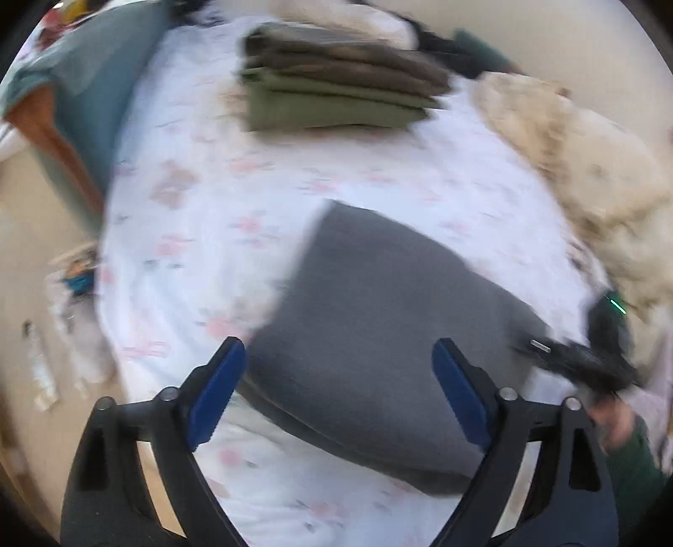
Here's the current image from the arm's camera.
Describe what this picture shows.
A two-fingered gripper with blue pads reaches toward a folded grey cloth on a white floral sheet, with a stack of green and brown folded cloths behind it and another black gripper at the right.
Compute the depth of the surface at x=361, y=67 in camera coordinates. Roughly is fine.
Somewhere near 10 in.
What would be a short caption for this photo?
Robot gripper over folded grey cloth
